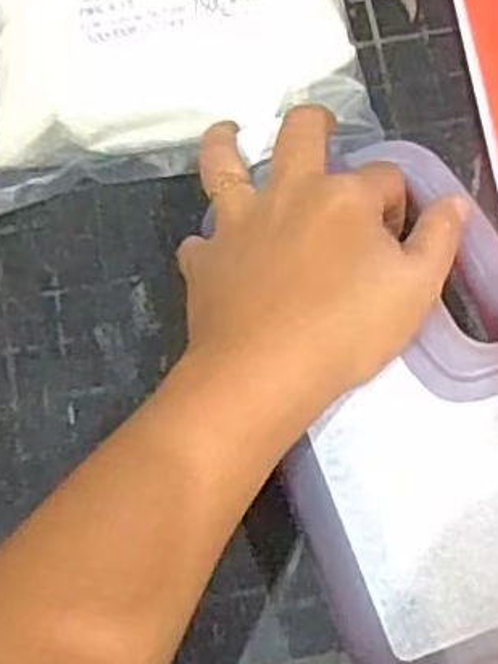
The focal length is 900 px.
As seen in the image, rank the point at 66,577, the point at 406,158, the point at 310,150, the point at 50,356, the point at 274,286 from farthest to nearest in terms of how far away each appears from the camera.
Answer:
the point at 50,356 → the point at 406,158 → the point at 310,150 → the point at 274,286 → the point at 66,577

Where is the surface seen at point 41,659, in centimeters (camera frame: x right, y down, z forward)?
(-6.1, 9.6, 26.6)

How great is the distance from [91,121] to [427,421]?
0.236m

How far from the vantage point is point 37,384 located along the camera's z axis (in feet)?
1.488

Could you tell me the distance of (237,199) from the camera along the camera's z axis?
1.183 ft

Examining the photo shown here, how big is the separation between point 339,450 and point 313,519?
0.093 ft

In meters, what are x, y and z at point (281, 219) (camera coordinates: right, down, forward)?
(0.012, -0.042, 0.339)

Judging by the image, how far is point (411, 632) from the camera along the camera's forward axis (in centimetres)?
31.9

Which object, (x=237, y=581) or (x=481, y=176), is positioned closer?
(x=237, y=581)

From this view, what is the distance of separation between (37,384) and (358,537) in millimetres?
197

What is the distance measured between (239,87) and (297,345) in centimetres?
19.8

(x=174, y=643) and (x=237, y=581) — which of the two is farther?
(x=237, y=581)

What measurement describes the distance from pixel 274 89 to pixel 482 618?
0.271 meters

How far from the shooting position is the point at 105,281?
1.528ft

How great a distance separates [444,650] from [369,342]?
0.369ft

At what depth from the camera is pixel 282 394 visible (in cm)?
29.8

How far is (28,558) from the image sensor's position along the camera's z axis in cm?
28.1

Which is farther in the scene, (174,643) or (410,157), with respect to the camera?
(410,157)

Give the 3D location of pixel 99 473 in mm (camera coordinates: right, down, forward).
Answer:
(-48, 46, 295)

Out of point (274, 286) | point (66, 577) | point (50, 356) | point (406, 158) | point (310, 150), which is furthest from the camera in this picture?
point (50, 356)

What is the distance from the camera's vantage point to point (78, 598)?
274 mm

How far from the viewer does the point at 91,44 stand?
1.477 ft

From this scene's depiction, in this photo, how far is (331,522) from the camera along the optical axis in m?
0.334
